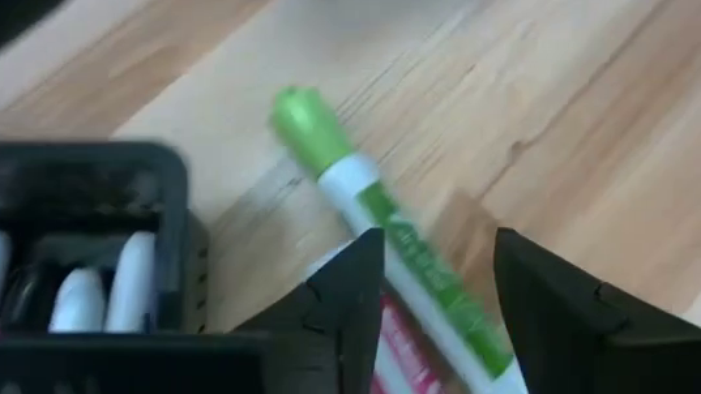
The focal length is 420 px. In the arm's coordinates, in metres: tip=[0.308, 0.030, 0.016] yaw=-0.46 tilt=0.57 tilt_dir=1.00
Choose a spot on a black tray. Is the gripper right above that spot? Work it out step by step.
Black tray: pixel (89, 251)
Going straight down, the gripper lands at: (434, 252)
Gap right in the image ~ -0.103 m
Gap up in the image ~ 0.000 m
Image right, in the arm's axes = (cos(yaw), sin(yaw)) = (cos(-0.46), sin(-0.46)) = (0.896, -0.444)
Image up, in the arm's axes = (-sin(yaw), cos(yaw)) = (0.444, 0.896)
Move = gap right * image right + gap up * image up = -0.103 * (0.896, -0.444) + 0.000 * (0.444, 0.896) = (-0.092, 0.046) m
New position = tip + move = (0.308, 0.030) + (-0.092, 0.046) = (0.216, 0.076) m
Length of the move = sqrt((-0.092)**2 + 0.046**2) = 0.103 m
Lined up (within 0.02 m)? 0.103 >= 0.02, so no
